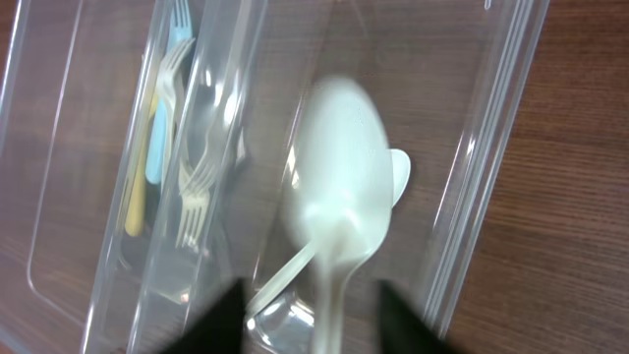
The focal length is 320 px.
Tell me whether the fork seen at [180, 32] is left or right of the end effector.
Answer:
left
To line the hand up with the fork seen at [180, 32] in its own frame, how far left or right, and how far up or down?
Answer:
11.8 centimetres left / 7.0 centimetres up
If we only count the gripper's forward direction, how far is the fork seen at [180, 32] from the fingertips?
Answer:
approx. 23.5 centimetres
